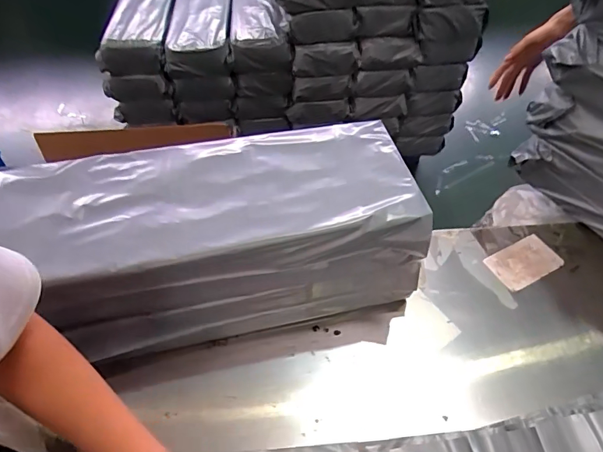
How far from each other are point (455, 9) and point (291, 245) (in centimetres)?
136.7

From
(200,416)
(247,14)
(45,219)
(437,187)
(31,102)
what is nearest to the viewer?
(45,219)

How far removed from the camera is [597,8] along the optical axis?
2.169 feet

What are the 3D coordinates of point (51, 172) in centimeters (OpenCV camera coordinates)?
(-34.8, -7.5, 58.5)

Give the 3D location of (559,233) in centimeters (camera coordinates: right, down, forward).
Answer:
(48.9, 1.5, 83.5)

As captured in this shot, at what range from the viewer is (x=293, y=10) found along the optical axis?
4.514ft

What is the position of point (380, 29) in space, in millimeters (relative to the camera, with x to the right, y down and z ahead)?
(272, -684, 1505)

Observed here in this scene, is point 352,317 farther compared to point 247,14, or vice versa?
point 247,14

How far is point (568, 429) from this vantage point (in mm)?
582

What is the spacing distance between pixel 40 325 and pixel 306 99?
4.465 feet

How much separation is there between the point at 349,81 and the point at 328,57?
125 millimetres

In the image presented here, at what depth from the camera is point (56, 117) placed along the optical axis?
7.373 feet

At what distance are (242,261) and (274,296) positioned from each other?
4.29 inches

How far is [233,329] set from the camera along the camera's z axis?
0.659 m

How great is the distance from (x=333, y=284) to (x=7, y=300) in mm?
407

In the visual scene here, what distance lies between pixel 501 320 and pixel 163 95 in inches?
53.18

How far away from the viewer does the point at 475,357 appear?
2.229 feet

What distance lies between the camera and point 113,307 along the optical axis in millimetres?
546

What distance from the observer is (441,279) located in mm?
764

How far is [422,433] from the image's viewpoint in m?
0.604

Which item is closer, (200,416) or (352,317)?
(200,416)

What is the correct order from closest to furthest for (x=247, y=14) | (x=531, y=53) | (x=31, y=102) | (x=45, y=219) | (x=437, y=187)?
1. (x=45, y=219)
2. (x=531, y=53)
3. (x=247, y=14)
4. (x=437, y=187)
5. (x=31, y=102)

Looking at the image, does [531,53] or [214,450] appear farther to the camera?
[531,53]
